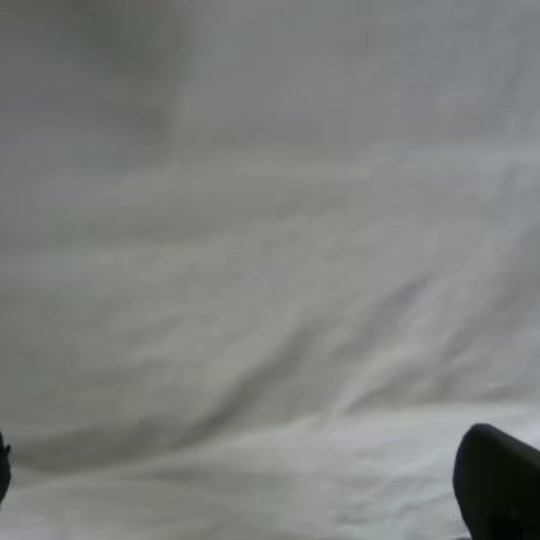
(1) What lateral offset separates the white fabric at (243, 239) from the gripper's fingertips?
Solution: 0.4 cm right
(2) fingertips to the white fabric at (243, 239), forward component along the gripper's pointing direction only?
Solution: 9.7 cm
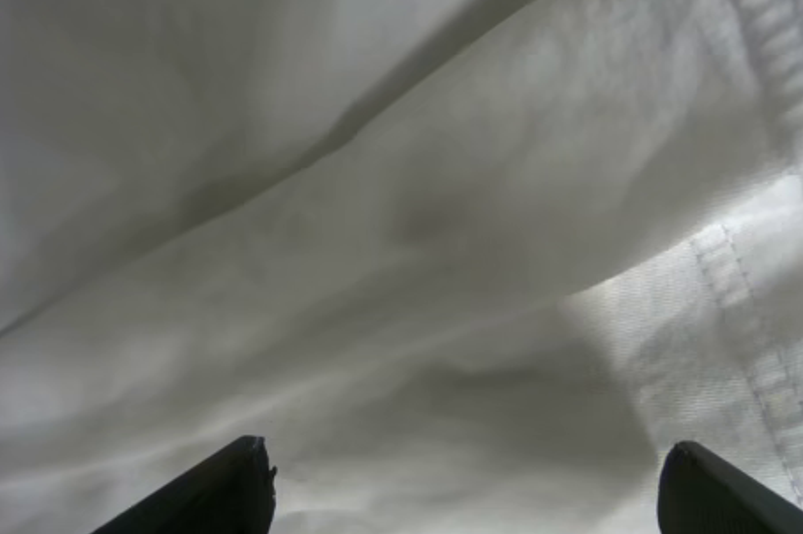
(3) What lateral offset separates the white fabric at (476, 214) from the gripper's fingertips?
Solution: 0.2 cm right
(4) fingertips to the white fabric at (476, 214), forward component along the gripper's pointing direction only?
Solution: 4.8 cm
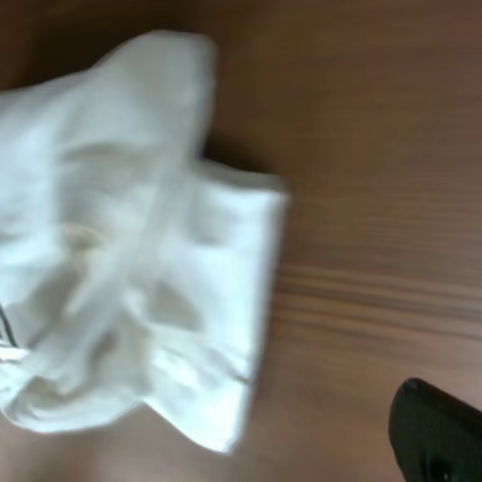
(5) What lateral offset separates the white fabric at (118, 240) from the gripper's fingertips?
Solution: 3.9 cm left
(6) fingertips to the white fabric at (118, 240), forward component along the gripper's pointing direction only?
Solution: 14.0 cm
